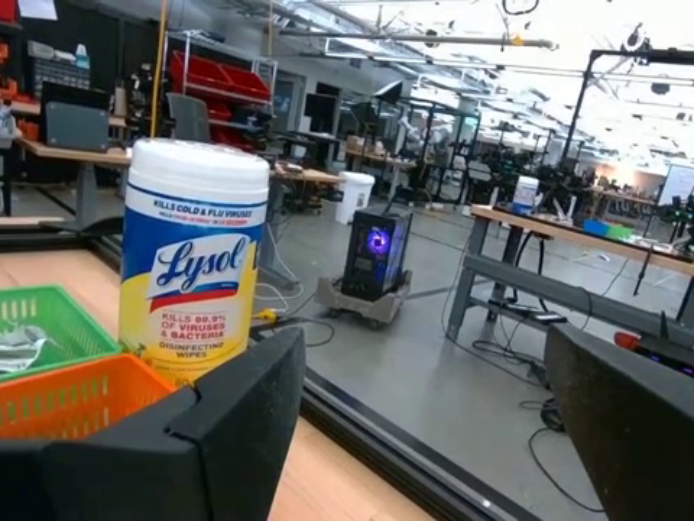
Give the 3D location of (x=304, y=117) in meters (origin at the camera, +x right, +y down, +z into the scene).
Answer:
(-0.443, -1.508, 5.005)

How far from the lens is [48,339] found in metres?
0.421

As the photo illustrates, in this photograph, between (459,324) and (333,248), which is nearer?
(459,324)

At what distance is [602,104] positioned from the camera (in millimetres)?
3648

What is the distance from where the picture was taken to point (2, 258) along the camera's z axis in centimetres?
65.2

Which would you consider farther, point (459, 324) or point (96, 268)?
point (459, 324)

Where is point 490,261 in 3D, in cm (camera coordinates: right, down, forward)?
(77.0, 0.4, 245.5)

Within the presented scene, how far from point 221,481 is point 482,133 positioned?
5.234m

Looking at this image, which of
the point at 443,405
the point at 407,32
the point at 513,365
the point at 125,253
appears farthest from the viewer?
the point at 407,32

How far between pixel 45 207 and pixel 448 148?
12.041ft

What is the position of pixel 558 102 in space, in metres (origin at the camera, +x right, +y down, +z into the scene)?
(2.125, -1.587, 4.545)

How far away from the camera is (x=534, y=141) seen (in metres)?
4.642

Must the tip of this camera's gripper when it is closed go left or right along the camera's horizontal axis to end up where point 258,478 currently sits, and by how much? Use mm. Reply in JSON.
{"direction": "left", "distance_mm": 33}

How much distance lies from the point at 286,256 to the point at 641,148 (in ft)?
9.656

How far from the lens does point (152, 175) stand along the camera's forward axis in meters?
0.331

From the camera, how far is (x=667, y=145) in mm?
3503

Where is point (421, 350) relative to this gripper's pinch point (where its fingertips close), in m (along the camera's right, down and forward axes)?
(0.392, 0.475, 2.429)

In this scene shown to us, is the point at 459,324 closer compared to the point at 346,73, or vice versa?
the point at 459,324

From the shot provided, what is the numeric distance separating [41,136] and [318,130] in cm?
305.1

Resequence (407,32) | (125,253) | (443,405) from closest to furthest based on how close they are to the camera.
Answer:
(125,253), (443,405), (407,32)

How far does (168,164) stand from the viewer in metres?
0.329

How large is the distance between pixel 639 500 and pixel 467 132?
17.238 feet

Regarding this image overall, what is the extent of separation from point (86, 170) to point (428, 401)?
2.370 meters

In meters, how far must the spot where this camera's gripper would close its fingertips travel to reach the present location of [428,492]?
0.283

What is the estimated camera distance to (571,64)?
433.6 cm

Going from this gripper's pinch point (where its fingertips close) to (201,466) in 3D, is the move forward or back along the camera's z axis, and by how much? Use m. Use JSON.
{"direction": "back", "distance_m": 0.048}

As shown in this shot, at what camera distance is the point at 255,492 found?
0.254 ft
